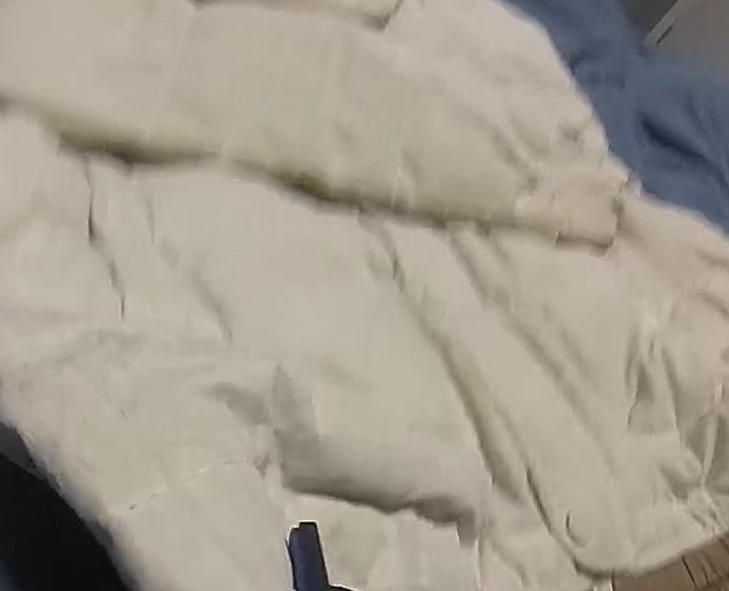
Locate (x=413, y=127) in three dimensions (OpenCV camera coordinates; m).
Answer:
(0.033, -0.104, 0.400)

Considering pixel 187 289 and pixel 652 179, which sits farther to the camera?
pixel 652 179

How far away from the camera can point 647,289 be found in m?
0.445

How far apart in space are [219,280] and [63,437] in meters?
0.149

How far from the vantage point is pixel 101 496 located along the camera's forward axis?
0.098m

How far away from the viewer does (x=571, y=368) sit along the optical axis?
349 millimetres

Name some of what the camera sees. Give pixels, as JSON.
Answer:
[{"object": "cream puffer jacket", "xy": [305, 259]}]

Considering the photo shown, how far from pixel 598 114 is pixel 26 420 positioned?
0.650 meters

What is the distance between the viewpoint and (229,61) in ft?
1.112

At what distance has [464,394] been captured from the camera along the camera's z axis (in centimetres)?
29.3

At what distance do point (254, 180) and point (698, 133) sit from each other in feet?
1.797

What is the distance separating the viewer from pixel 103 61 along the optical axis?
0.296 m

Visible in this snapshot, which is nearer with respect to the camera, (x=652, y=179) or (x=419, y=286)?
(x=419, y=286)

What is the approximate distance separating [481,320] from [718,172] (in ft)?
1.488

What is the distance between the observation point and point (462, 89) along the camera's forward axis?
1.424ft

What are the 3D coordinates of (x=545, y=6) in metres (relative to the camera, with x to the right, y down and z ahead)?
(0.236, -0.361, 0.749)

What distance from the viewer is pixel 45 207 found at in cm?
21.0

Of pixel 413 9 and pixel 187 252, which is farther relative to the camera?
pixel 413 9
